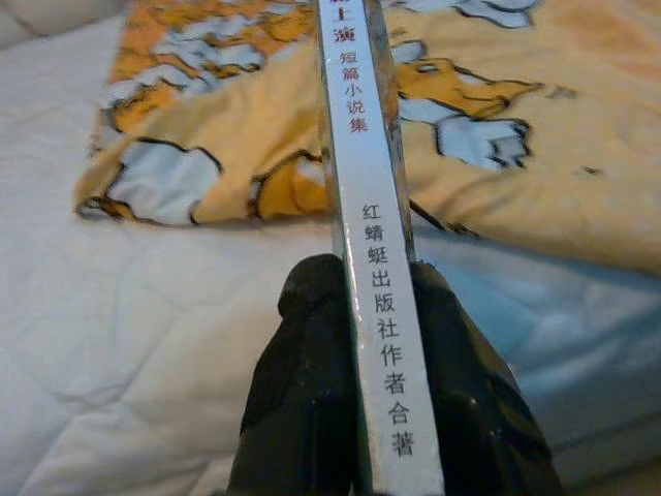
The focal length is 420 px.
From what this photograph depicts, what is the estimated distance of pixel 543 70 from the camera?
46.2 cm

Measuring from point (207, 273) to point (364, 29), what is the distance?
0.310m

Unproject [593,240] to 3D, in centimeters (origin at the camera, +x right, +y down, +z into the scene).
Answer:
(18.8, -0.8, 30.0)

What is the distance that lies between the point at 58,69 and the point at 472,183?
0.901 metres

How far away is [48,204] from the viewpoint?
1.604 feet

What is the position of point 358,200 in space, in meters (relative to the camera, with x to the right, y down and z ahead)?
(0.005, -0.008, 0.072)

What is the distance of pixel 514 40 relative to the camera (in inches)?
19.98

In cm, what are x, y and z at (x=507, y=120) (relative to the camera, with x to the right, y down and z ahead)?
(17.4, -12.9, 41.6)

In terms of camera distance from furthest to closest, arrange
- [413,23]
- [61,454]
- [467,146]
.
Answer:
[413,23] > [467,146] > [61,454]

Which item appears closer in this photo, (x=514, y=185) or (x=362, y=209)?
(x=362, y=209)

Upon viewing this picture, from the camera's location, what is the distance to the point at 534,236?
1.031ft

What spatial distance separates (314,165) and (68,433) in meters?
0.282

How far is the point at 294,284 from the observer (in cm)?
8.1

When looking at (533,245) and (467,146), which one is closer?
(533,245)

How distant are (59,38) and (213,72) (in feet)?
2.045

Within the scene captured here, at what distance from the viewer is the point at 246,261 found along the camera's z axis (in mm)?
366

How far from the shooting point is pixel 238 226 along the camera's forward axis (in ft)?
1.282

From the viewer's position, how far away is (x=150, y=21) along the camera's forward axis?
3.055 ft

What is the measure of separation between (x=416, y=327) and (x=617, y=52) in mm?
529

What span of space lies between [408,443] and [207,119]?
490 mm

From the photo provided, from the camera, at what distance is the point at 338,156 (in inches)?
2.95

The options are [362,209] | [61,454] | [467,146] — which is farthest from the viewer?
[467,146]

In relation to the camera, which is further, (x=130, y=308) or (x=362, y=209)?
(x=130, y=308)
